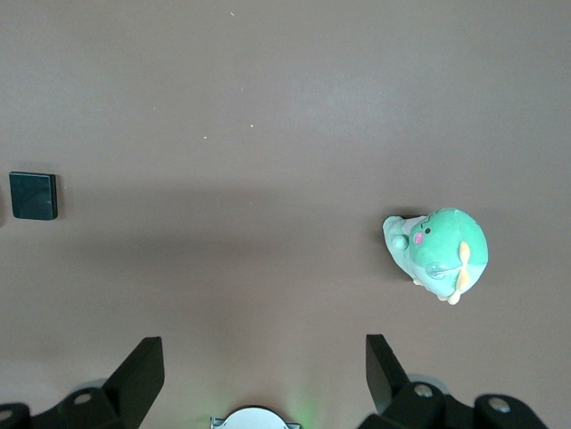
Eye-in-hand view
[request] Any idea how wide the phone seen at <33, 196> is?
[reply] To grasp the phone seen at <33, 196>, the gripper must open about 7.8 cm.
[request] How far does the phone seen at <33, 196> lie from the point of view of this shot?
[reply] As far as I can tell, the phone seen at <33, 196> is 60.6 cm from the camera.
